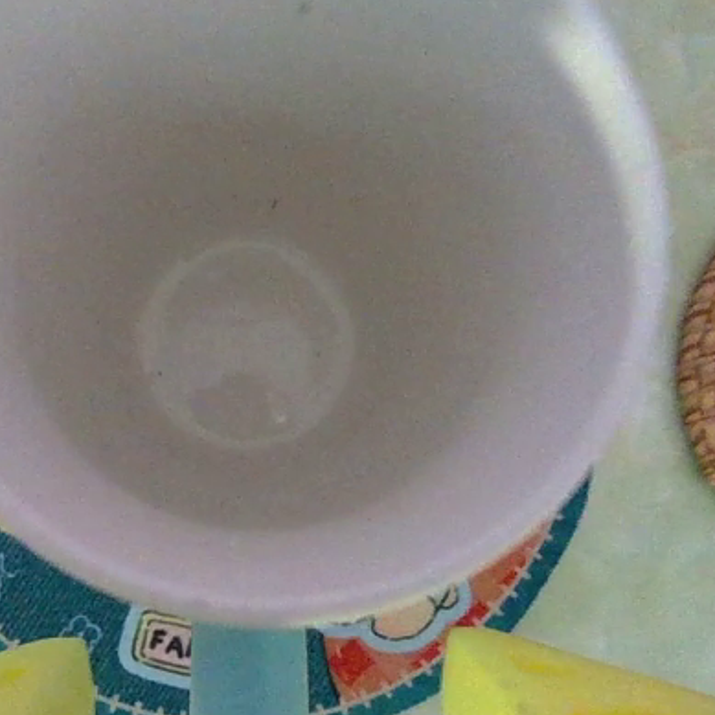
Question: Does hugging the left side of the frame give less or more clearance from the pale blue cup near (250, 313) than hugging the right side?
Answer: less

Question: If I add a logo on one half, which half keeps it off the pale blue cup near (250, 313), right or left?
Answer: right

